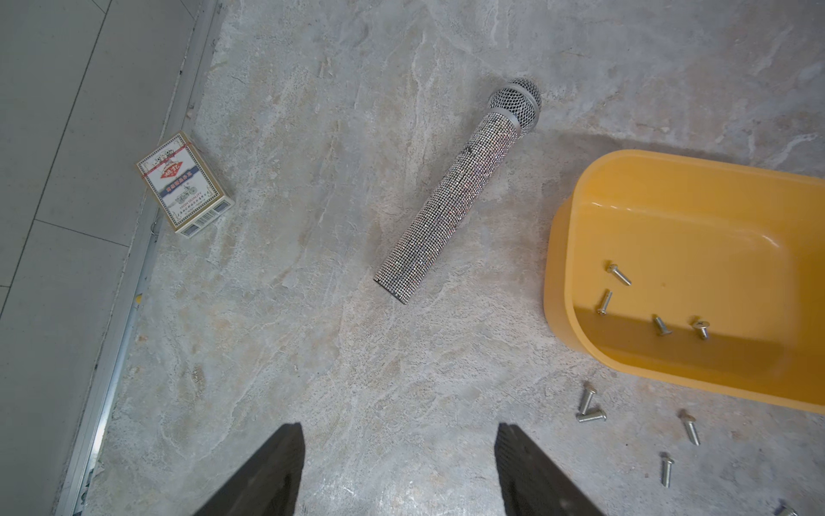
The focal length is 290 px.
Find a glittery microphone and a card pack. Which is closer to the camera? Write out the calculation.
Glittery microphone: pixel (451, 201), depth ≈ 25.3 cm
Card pack: pixel (182, 185), depth ≈ 28.7 cm
Depths: 25.3 < 28.7
Closer to the camera: glittery microphone
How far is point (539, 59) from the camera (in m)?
0.32
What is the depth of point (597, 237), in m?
0.28
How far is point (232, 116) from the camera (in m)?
0.32
